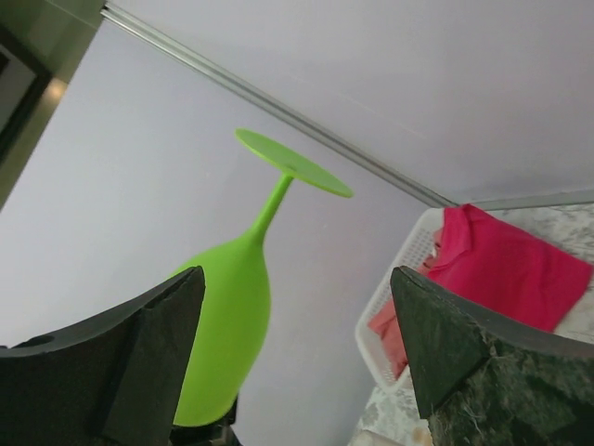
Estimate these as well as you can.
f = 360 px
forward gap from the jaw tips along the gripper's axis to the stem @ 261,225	5.4 cm.
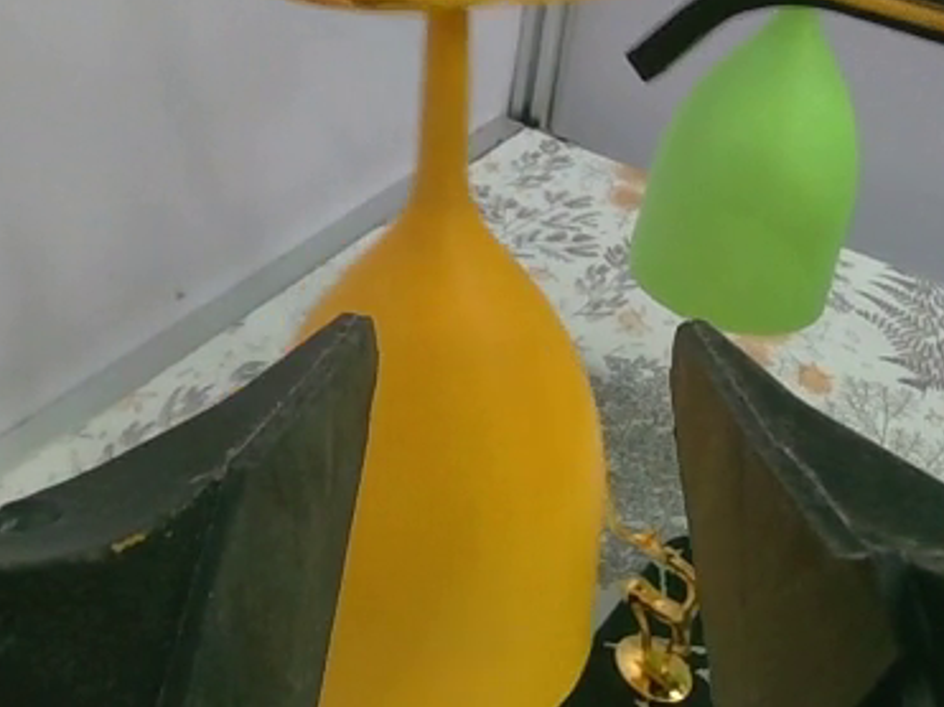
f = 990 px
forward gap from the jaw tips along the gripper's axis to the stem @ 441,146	4.8 cm.
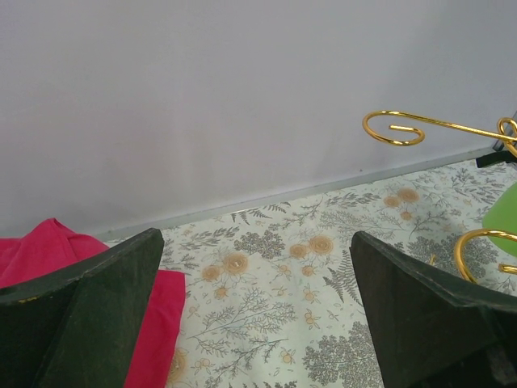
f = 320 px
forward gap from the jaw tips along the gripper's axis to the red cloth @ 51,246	11.1 cm.
